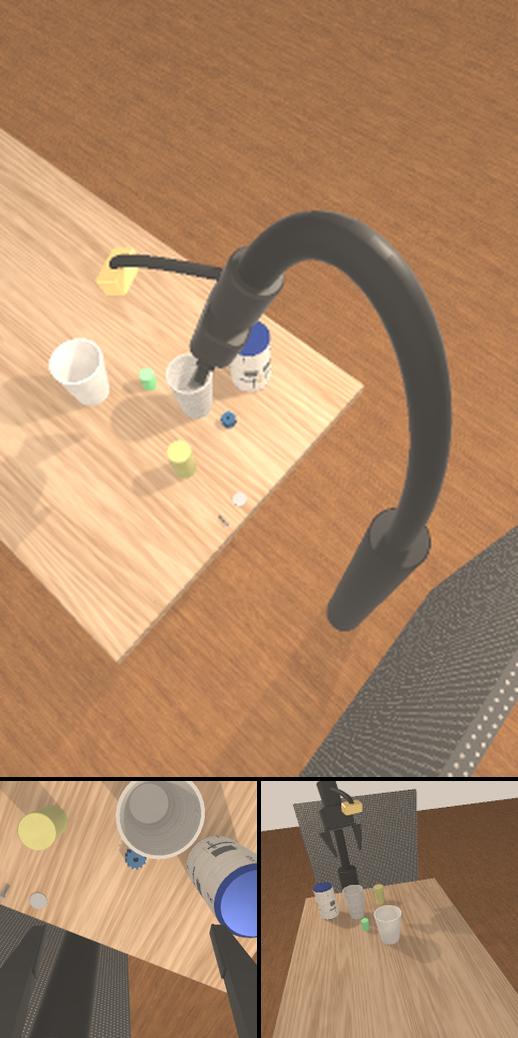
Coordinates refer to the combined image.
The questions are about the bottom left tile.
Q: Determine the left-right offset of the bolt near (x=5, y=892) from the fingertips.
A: left 144 mm
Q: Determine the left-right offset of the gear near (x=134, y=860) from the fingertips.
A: right 11 mm
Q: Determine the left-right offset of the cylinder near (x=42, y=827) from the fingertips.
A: left 77 mm
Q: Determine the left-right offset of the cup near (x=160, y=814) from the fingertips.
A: right 38 mm
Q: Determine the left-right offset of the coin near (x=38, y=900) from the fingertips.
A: left 106 mm
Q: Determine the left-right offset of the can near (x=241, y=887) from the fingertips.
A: right 91 mm
